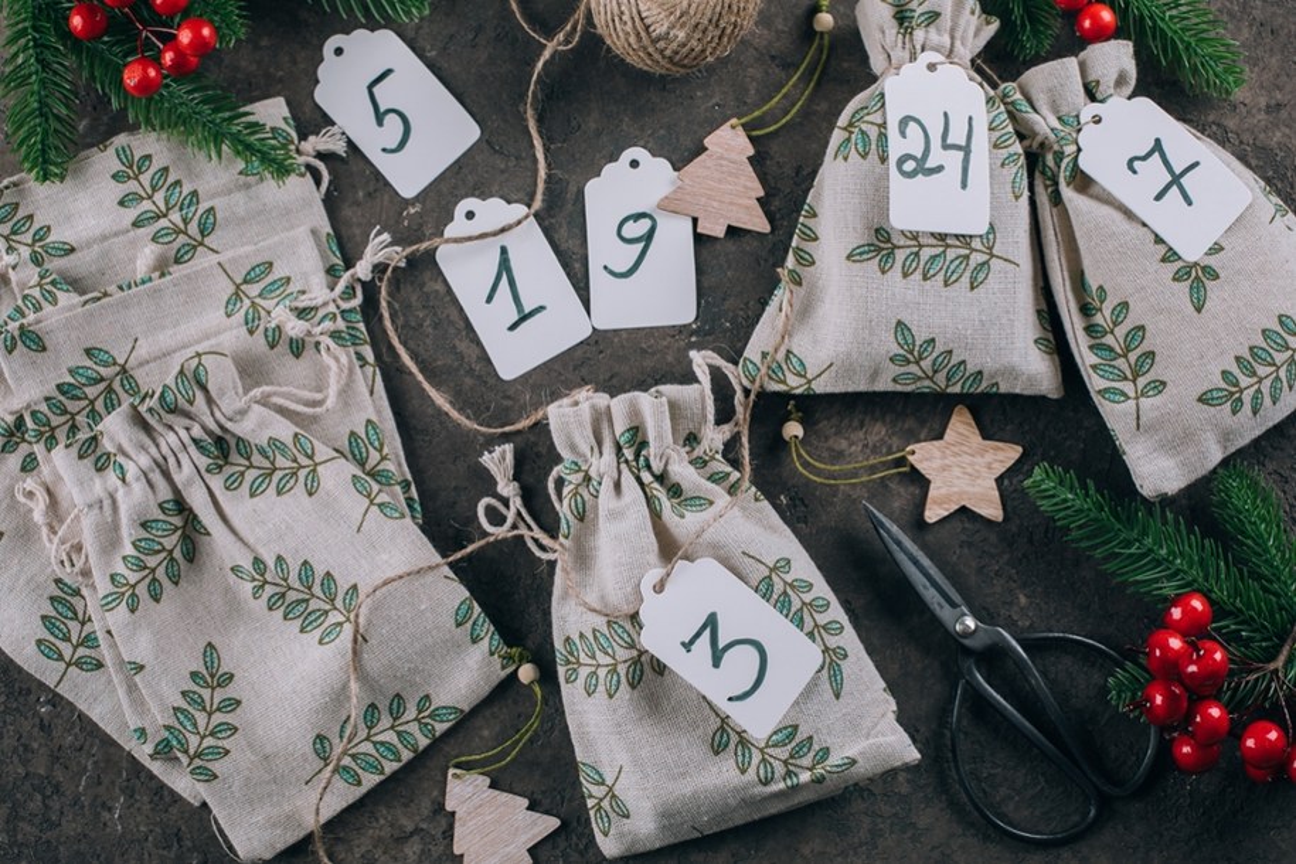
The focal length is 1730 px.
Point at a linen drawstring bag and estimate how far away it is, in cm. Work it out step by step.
Position in the image: (642, 700)
Edges: (612, 398), (752, 819)
Size in pixels = sqrt((752 - 612)^2 + (819 - 398)^2) = 444 px
Physical size ≈ 14.1 cm
Distance from the camera = focal length * physical size / size in pixels = 1730 * 14.1 / 444 = 54.9 cm
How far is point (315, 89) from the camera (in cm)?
59.2
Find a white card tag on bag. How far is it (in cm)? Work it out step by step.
Position in the image: (727, 643)
Edges: (648, 574), (795, 700)
Size in pixels = sqrt((795 - 648)^2 + (700 - 574)^2) = 194 px
Physical size ≈ 6.1 cm
Distance from the camera = focal length * physical size / size in pixels = 1730 * 6.1 / 194 = 54.4 cm
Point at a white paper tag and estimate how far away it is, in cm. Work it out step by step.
Position in the image: (638, 247)
Edges: (628, 150), (646, 326)
Size in pixels = sqrt((646 - 628)^2 + (326 - 150)^2) = 177 px
Physical size ≈ 6.0 cm
Distance from the camera = focal length * physical size / size in pixels = 1730 * 6.0 / 177 = 58.6 cm
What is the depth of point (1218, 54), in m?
0.570
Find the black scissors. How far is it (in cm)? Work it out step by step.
Position in the image: (1040, 691)
Edges: (867, 504), (1096, 819)
Size in pixels = sqrt((1096 - 867)^2 + (819 - 504)^2) = 389 px
Physical size ≈ 12.5 cm
Distance from the camera = focal length * physical size / size in pixels = 1730 * 12.5 / 389 = 55.6 cm
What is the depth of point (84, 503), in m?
0.552
